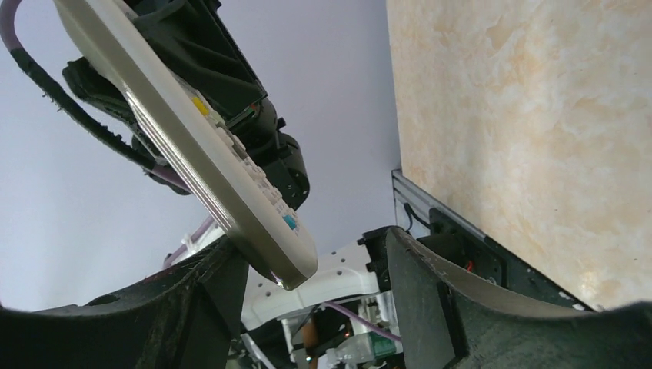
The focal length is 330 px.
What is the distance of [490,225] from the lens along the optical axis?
0.427 metres

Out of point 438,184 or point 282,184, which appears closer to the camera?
point 282,184

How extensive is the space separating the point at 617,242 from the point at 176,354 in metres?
0.318

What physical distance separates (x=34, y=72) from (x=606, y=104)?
0.374 m

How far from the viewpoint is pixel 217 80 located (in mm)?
157

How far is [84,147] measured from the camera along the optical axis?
0.662 metres

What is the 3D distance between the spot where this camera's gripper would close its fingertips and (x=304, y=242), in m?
0.027

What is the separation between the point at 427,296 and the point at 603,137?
25.2 cm

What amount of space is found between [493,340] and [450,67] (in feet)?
1.485

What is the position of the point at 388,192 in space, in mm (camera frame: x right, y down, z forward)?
(150, 14, 798)

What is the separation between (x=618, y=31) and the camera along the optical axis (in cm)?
22.5

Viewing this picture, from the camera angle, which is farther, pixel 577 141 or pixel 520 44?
pixel 520 44

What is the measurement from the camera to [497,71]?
353mm

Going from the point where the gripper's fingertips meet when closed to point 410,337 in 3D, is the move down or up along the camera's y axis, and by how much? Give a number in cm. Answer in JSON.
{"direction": "down", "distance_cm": 2.9}

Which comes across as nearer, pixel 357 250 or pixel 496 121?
pixel 496 121

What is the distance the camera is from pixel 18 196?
0.670 meters

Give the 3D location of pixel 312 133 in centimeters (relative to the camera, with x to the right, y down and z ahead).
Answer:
(-3.0, -11.7, 72.9)

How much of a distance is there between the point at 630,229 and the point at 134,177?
776 millimetres

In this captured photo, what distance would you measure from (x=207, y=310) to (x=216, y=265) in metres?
0.013

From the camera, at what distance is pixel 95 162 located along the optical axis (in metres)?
0.674

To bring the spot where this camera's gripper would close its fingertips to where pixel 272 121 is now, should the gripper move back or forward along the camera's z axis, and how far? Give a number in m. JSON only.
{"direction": "forward", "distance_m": 0.156}

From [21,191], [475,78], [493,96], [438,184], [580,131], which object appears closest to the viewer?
[580,131]

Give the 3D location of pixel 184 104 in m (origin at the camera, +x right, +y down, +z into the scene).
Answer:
(-0.047, -0.027, 0.109)

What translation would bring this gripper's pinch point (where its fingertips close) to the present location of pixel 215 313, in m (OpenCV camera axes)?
(-0.029, 0.017, -0.051)

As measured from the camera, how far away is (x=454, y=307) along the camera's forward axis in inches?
2.85

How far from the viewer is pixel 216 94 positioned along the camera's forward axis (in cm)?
16.4

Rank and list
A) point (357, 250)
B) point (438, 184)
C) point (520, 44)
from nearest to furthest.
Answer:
point (520, 44) → point (357, 250) → point (438, 184)
